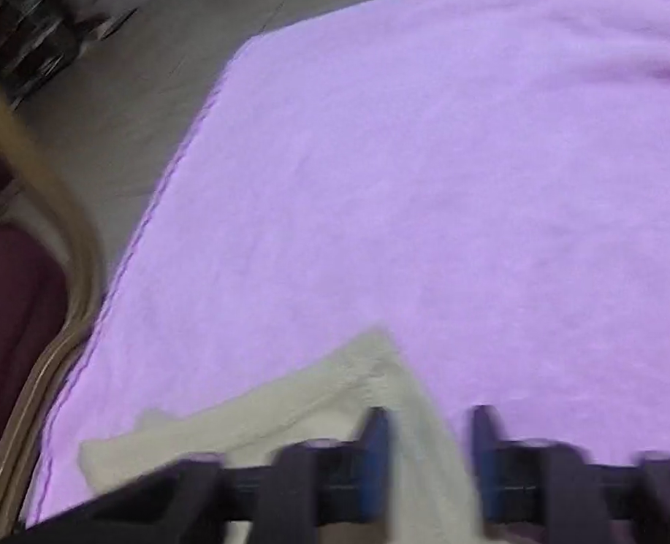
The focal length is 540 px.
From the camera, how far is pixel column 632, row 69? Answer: 18 centimetres
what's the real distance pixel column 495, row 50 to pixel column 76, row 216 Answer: 30 centimetres
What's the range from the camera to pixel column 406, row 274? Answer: 20 centimetres
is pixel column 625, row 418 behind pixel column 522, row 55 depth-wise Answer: no
